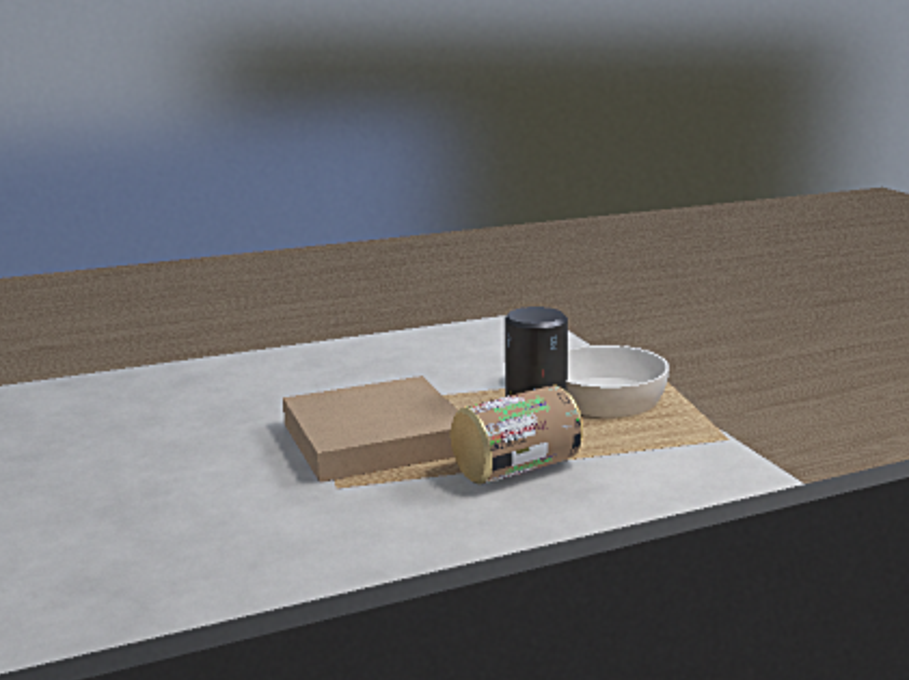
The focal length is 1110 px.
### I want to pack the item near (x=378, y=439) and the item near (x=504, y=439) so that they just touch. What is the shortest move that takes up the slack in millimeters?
about 17mm

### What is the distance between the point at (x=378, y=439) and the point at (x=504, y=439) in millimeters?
about 134mm

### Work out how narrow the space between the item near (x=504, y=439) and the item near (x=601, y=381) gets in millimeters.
about 77mm

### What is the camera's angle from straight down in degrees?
about 71 degrees

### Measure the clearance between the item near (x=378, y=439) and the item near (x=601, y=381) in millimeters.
about 123mm

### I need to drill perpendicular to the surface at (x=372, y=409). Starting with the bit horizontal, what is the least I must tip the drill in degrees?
about 90 degrees

